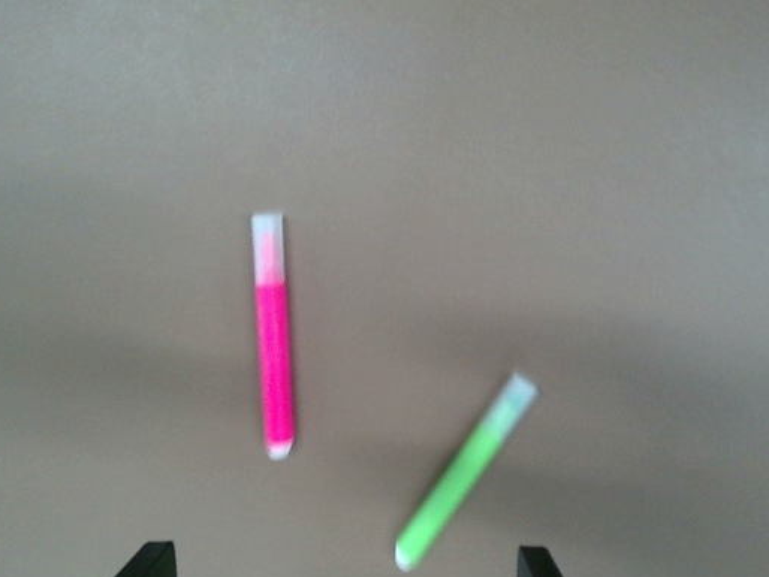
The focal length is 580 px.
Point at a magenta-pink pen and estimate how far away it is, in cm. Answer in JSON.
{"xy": [270, 223], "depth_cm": 29.5}
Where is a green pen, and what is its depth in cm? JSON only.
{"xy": [504, 413], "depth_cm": 31.6}
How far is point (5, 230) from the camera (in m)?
0.31
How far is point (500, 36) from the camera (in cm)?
27.5
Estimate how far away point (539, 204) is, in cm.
29.5
